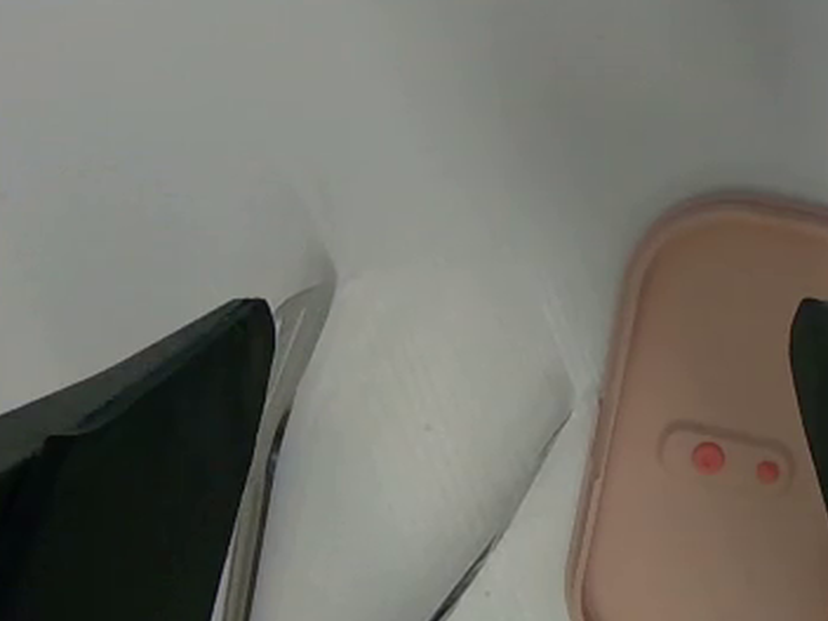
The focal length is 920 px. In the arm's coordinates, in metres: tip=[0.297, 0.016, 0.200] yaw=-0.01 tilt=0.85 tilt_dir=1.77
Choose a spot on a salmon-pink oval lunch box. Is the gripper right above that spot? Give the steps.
Salmon-pink oval lunch box: pixel (704, 586)
Where the gripper would land: (653, 233)
Error right in the image ≈ 0.018 m
Error up in the image ≈ -0.130 m
Image right, in the arm's axes = (cos(yaw), sin(yaw)) = (cos(-0.01), sin(-0.01)) = (1.000, -0.010)
Image up, in the arm's axes = (-sin(yaw), cos(yaw)) = (0.010, 1.000)
Move = error right * image right + error up * image up = 0.018 * (1.000, -0.010) + (-0.130) * (0.010, 1.000) = (0.017, -0.130) m
Goal = tip + move = (0.297, 0.016) + (0.017, -0.130) = (0.314, -0.114) m
Length of the move = sqrt(0.017^2 + (-0.130)^2) = 0.131 m
Lined up (within 0.02 m)? 0.131 >= 0.02, so no
